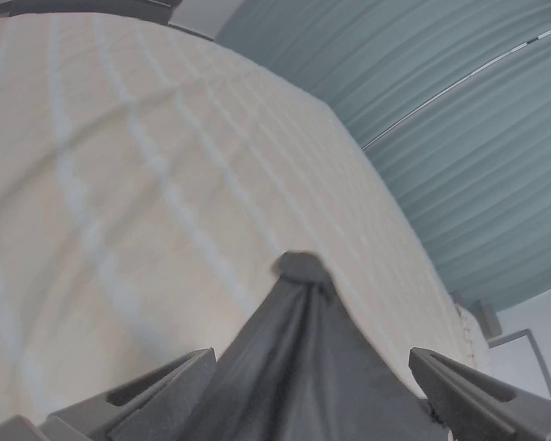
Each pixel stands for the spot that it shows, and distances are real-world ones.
Based on this photo, what's the distance between the spot at pixel (325, 261) and the spot at pixel (334, 241)? Round it. ~6cm.
Can you tell how far the spot at pixel (257, 120) is from the camera? Round it. ~37cm.
Which is the far one, the spot at pixel (464, 270) or the spot at pixel (334, 241)? The spot at pixel (464, 270).
which is deeper the spot at pixel (325, 261) or the spot at pixel (407, 121) The spot at pixel (407, 121).
Guess how far the spot at pixel (464, 319) is from the lens. Round it. ~87cm.
Depth of the spot at pixel (468, 154) from the viewer? Round it. ~95cm.
